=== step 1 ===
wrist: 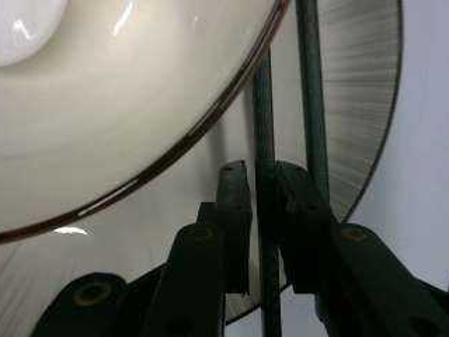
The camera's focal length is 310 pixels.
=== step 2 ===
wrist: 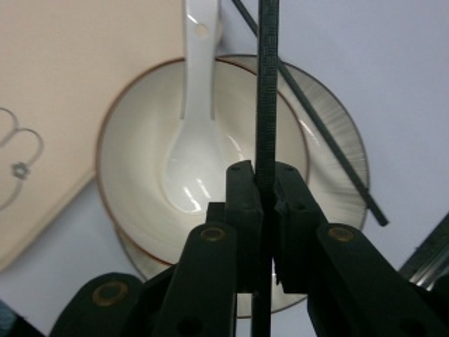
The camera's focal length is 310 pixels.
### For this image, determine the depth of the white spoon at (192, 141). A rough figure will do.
approx. 0.19 m

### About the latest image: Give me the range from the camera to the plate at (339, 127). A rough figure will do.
approx. 0.22 m

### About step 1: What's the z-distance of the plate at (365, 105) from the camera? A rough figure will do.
approx. 0.10 m

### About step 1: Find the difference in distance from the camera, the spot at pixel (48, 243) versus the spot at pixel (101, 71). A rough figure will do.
approx. 0.02 m

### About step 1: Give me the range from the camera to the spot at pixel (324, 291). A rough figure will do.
approx. 0.07 m

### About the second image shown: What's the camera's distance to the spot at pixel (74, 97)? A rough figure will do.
approx. 0.22 m

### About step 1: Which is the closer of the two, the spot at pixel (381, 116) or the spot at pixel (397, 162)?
the spot at pixel (381, 116)

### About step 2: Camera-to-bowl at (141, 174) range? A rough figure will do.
approx. 0.19 m

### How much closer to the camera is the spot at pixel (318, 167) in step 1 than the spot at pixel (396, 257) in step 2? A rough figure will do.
0.17 m

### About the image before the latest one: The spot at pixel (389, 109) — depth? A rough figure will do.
approx. 0.09 m

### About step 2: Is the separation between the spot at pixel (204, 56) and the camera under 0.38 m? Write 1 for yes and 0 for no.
1

